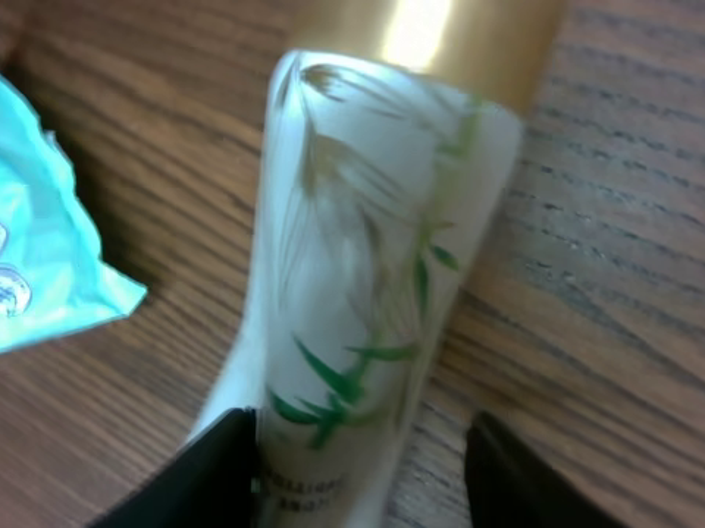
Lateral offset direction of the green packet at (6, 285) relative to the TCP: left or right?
Left
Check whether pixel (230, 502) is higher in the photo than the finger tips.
No
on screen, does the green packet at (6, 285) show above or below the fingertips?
Above
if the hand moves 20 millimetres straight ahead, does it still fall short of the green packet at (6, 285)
Yes
